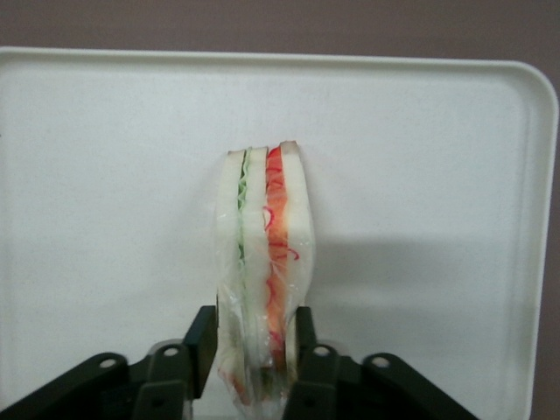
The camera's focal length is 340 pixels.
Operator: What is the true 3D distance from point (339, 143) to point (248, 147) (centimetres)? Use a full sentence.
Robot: The 3D distance between point (339, 143) and point (248, 147) comes to 5.9 cm.
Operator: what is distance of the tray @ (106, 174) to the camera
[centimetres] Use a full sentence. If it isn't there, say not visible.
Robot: The tray @ (106, 174) has a depth from the camera of 22.4 cm.
